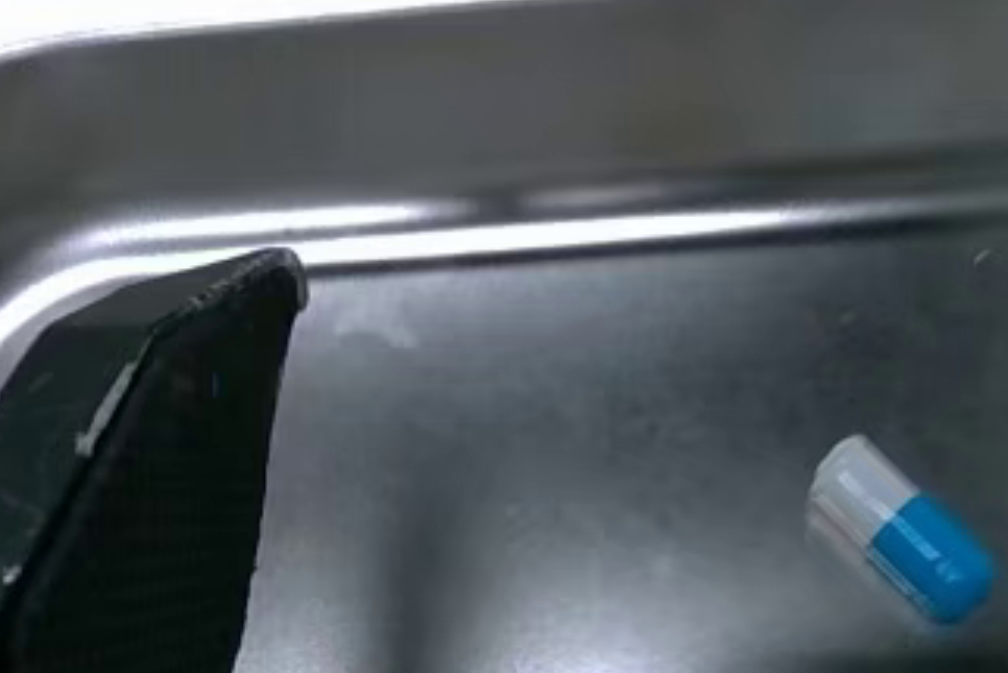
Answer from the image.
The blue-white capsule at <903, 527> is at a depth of 12.0 cm.
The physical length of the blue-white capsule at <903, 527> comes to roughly 2.0 cm.
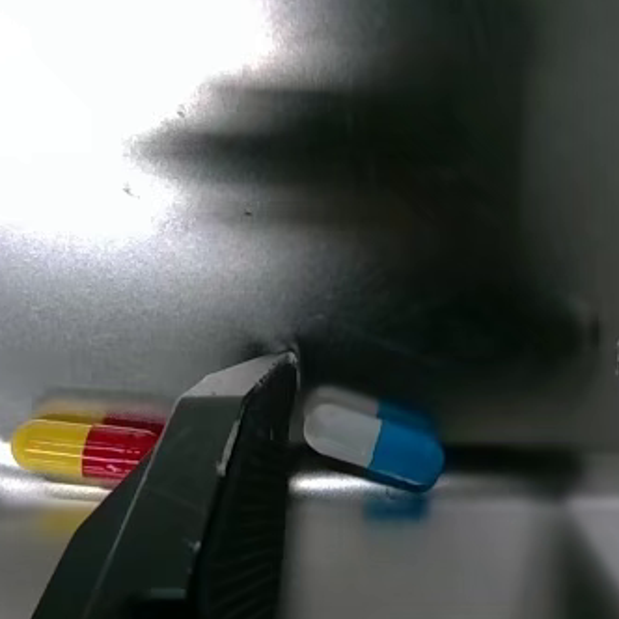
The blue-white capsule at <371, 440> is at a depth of 10.3 cm.
